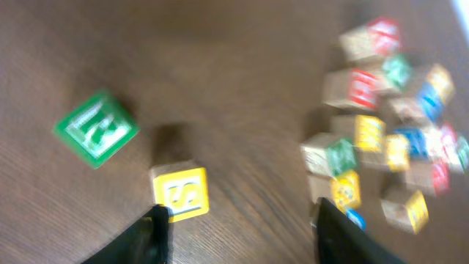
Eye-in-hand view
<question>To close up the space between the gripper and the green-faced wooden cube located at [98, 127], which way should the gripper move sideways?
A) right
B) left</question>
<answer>B</answer>
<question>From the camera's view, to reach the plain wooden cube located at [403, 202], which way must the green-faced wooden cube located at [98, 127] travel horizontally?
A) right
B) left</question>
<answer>A</answer>
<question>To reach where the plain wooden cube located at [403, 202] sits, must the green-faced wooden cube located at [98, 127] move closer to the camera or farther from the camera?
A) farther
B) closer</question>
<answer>A</answer>
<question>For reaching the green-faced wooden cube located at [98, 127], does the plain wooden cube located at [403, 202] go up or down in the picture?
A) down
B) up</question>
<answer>B</answer>
